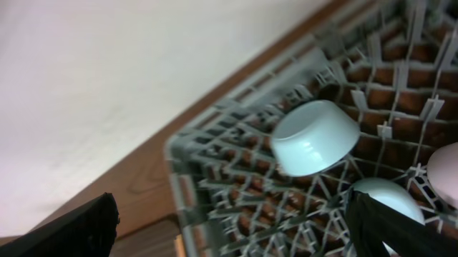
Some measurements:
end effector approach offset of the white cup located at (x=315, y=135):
17 centimetres
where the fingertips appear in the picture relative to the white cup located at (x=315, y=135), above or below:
below
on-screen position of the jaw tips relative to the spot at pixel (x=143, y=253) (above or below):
above
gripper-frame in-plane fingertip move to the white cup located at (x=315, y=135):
right by 10 centimetres / down by 5 centimetres
